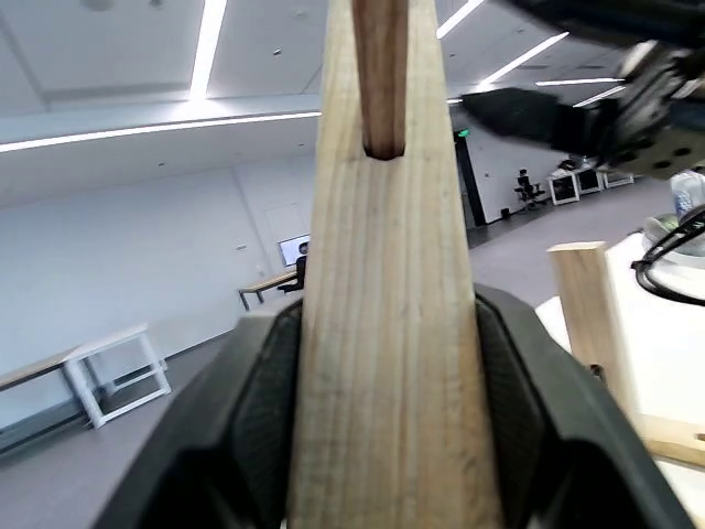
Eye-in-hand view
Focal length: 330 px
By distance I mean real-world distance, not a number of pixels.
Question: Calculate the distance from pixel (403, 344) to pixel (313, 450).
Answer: 1.2 inches.

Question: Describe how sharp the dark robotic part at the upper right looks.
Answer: Blurry and out of focus

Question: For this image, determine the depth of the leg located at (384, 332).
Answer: 3.0 inches.

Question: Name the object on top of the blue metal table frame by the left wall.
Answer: The table frame by the left wall is white, not blue, and nothing is clearly visible on top of it.

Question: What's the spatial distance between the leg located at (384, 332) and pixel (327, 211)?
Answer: 1.5 inches.

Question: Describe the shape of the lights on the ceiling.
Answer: Long, thin straight strips

